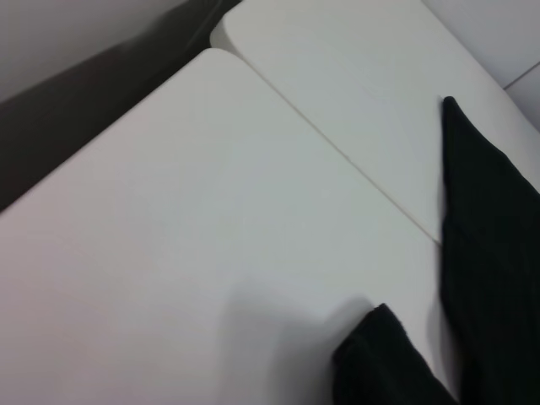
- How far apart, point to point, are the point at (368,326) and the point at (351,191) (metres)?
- 0.109 m.
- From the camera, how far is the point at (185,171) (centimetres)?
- 25.6 cm.
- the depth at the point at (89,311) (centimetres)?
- 18.3 cm.
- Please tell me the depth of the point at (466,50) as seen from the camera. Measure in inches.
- 33.5 in.
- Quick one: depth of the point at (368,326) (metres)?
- 0.276 m.
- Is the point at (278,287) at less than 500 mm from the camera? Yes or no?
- Yes.
